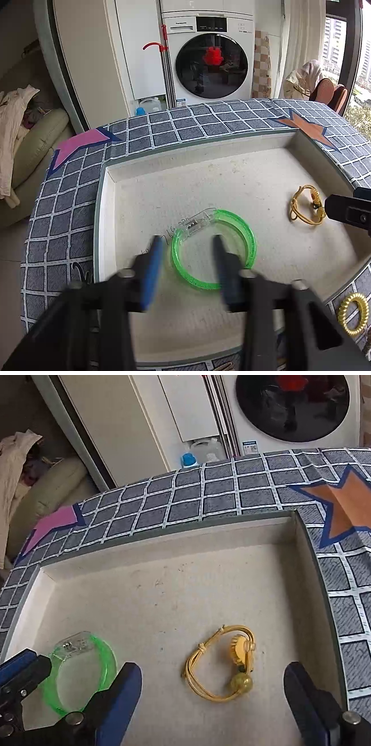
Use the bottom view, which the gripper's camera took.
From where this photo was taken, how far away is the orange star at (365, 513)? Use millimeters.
Around 214 millimeters.
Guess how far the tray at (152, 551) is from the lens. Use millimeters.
247 millimeters from the camera.
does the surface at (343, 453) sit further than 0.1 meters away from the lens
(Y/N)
Y
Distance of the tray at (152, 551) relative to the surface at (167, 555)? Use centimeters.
Estimated: 1.5 centimeters.
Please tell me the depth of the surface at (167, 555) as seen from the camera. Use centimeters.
I'd say 24.7 centimeters.
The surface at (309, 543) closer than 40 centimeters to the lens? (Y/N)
Y
